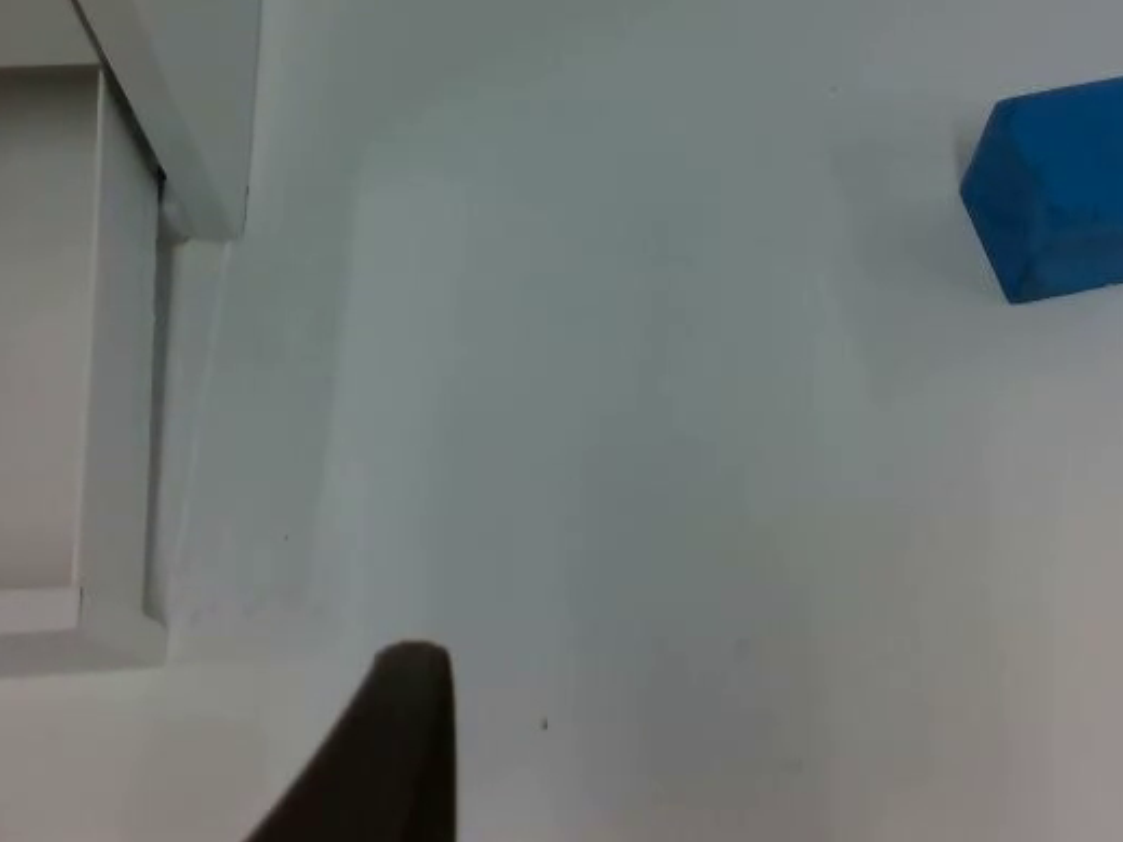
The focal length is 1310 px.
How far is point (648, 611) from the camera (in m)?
0.405
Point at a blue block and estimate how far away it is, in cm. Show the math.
Pixel: (1080, 187)
Edges: (1061, 86), (1104, 287)
Span in pixels = √((1104 - 1061)² + (287 - 86)²) = 206 px
Physical span ≈ 6.9 cm
Distance from the camera = focal length · physical span / span in pixels = 1310 · 6.9 / 206 = 43.9 cm
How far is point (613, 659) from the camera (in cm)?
39.9
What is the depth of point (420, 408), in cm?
43.9
